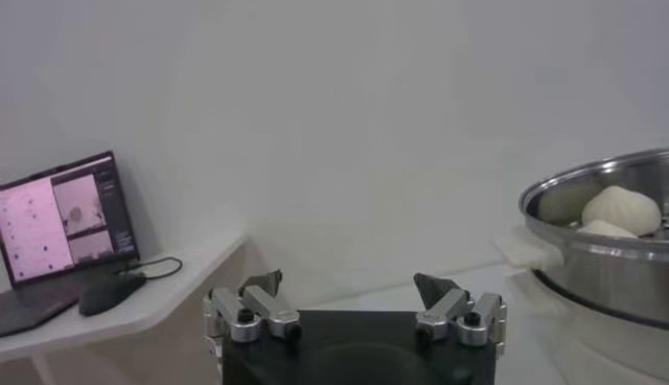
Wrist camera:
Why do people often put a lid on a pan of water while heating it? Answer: so it boils faster
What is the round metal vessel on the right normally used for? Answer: cooking or steaming food
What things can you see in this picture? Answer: laptop, mouse, metal pot, white buns, gripper
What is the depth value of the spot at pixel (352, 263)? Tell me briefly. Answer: 74.9 centimetres, roughly.
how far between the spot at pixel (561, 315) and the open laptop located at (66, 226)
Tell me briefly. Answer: 96.0 centimetres
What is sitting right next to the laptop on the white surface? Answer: a black computer mouse
